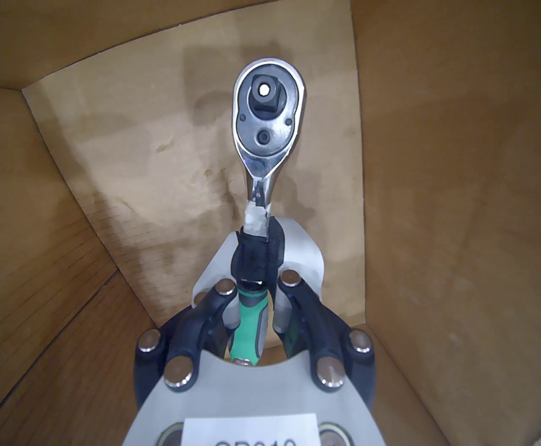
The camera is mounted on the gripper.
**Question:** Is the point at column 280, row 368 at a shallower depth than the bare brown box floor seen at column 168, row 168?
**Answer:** yes

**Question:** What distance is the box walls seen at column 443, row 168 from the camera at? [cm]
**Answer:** 9.0 cm

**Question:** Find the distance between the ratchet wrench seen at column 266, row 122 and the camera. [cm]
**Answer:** 8.8 cm

